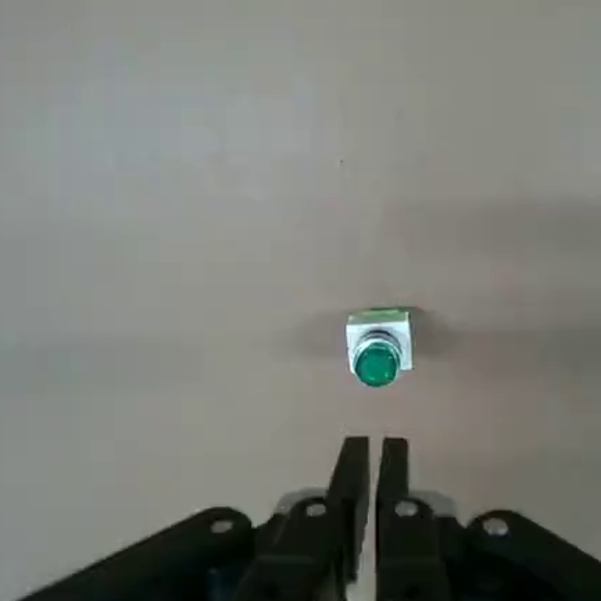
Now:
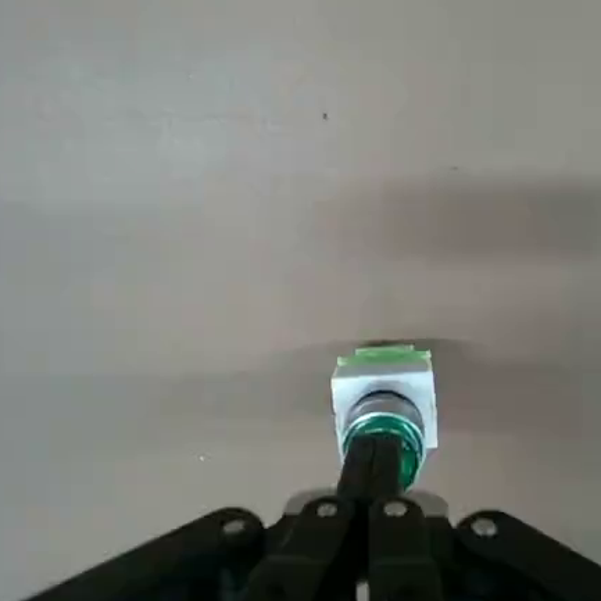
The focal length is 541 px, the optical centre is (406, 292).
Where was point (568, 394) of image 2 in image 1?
[502, 344]
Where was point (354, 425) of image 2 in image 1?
[359, 348]
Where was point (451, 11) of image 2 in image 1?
[420, 98]
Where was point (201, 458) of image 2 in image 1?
[257, 388]
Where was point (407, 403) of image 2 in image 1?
[392, 337]
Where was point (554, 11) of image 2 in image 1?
[485, 97]
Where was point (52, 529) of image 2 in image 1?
[156, 437]
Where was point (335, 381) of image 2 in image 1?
[348, 326]
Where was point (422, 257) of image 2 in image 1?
[404, 253]
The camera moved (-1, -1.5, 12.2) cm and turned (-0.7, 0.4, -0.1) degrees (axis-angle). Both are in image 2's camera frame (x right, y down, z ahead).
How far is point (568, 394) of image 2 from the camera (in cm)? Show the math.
Match in image 1: (502, 344)
Lens distortion: small
With the camera's turn undone = (502, 344) rotated by (0.7, -0.4, 0.1) degrees = (498, 337)
Disparity in x = 498 - 568 = -70 px
Pixels from centre = 498 - 406 = 92 px
Depth = (focal length * move right - pixels from centre * move ahead) / disparity = (541 * (-1) - 92 * 12.2) / (-70) = (-541 - 1122.4) / (-70) = -1663.4 / (-70) = 23.8 cm
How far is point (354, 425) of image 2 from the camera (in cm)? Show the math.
Match in image 1: (359, 348)
Lens distortion: small
With the camera's turn undone = (359, 348) rotated by (0.7, -0.4, 0.1) degrees = (355, 341)
Disparity in y = 341 - 425 = -84 px
Pixels from centre = 341 - 292 = 49 px
Depth = (focal length * move down - pixels from centre * move ahead) / disparity = (541 * (-1.5) - 49 * 12.2) / (-84) = (-811.5 - 597.8) / (-84) = -1409.3 / (-84) = 16.8 cm
